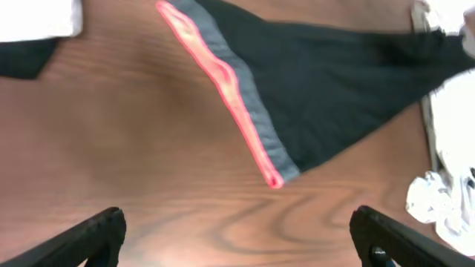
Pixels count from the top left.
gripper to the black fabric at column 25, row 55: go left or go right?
left

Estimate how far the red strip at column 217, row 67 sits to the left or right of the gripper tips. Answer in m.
left by 0.036

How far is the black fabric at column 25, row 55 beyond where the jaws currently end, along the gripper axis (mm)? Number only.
230

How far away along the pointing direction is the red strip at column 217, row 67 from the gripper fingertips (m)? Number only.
0.320

